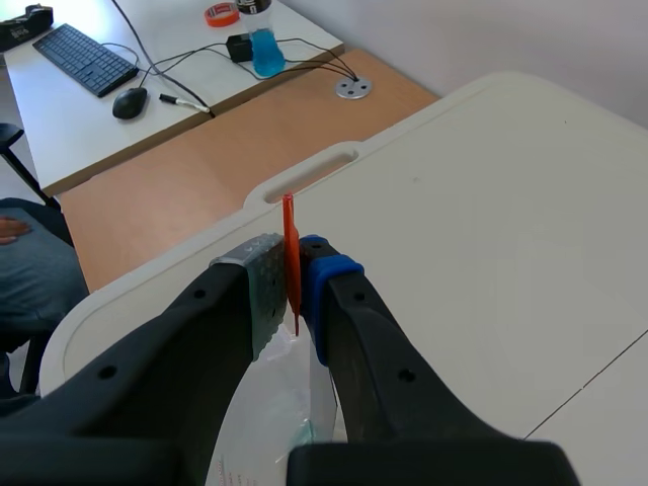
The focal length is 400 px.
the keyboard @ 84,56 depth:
98.3 cm.
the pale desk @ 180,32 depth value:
102.4 cm.
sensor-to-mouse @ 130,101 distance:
83.2 cm.
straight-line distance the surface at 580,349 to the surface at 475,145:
20.4 cm.
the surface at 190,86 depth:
87.3 cm.
